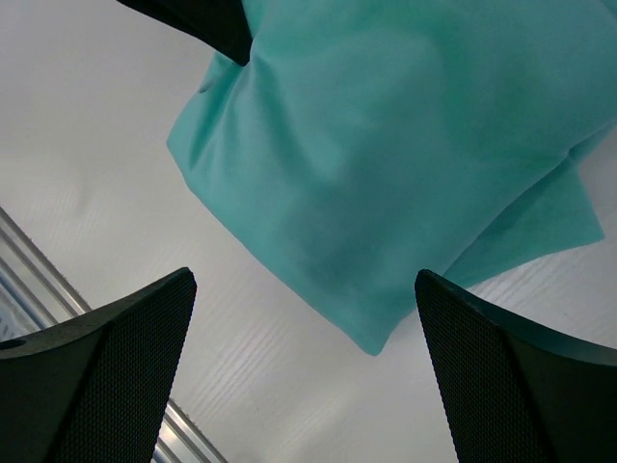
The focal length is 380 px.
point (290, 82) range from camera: 180 mm
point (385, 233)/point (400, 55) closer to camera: point (400, 55)
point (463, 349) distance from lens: 103 mm
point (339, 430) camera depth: 258 mm
